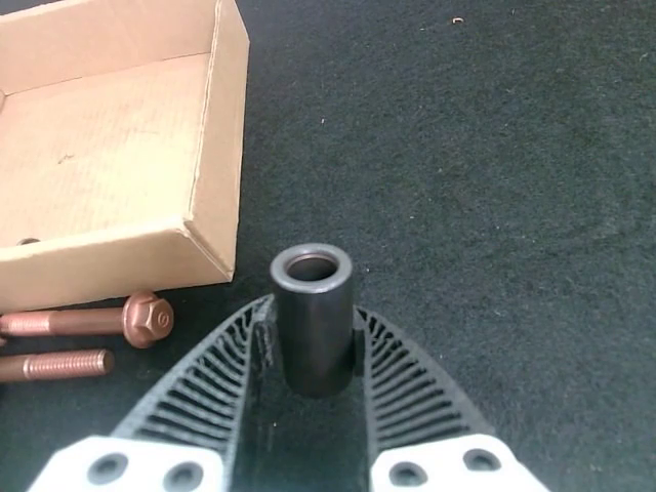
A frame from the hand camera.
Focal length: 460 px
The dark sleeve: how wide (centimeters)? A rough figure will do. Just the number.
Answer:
2
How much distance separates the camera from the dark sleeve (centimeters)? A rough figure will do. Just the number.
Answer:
11
